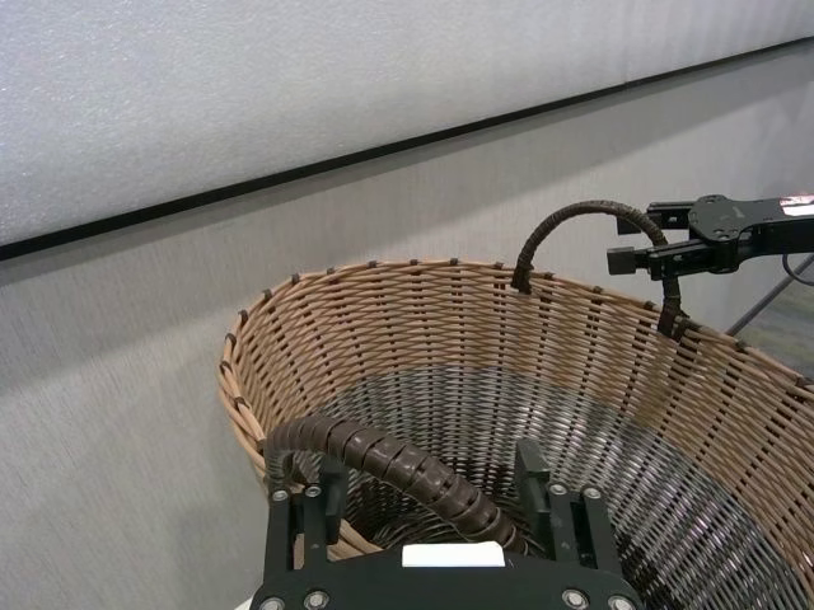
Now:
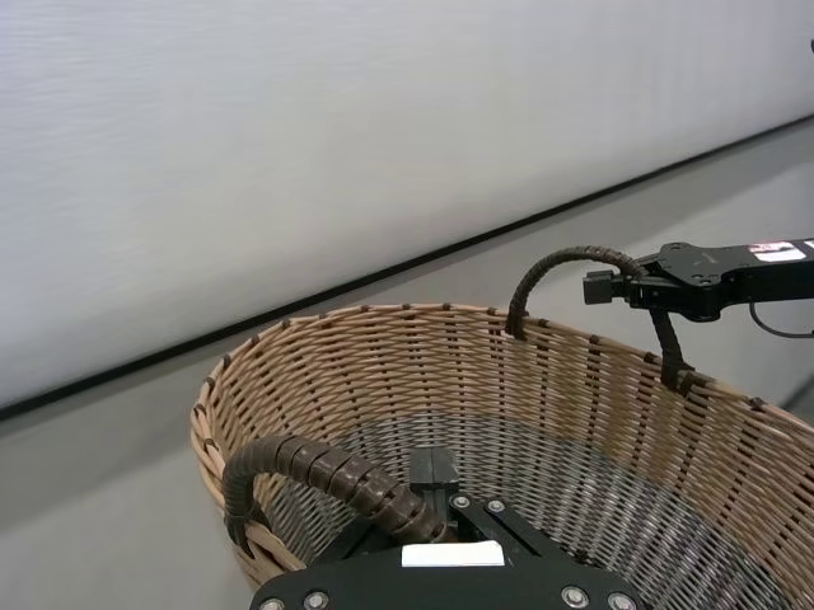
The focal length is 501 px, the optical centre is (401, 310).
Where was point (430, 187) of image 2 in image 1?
[453, 57]
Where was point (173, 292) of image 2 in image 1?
[155, 134]
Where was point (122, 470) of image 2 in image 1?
[97, 336]
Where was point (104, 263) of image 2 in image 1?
[72, 84]
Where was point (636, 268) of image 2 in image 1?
moved
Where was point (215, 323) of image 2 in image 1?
[203, 179]
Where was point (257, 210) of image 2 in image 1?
[256, 49]
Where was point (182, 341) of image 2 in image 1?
[165, 194]
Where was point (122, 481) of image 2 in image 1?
[97, 347]
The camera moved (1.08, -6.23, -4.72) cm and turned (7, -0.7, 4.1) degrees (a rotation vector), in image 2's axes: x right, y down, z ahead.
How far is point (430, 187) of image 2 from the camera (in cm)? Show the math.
Match in image 1: (453, 57)
Lens distortion: small
Corrected for the turn = (453, 57) rotated by (-7, 0.7, -4.1) degrees = (441, 126)
Parallax in y = 126 - 187 = -61 px
Pixels from centre = 126 - 310 = -184 px
Depth = (focal length * move down - pixels from centre * move ahead) / parallax = (501 * (-6.23) - (-184) * (-4.72)) / (-61) = (-3121.23 - 868.48) / (-61) = -3989.71 / (-61) = 65.4 cm
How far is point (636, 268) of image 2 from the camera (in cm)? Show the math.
Match in image 1: it moved, so can't triangulate
Depth by eye: about 33.9 cm
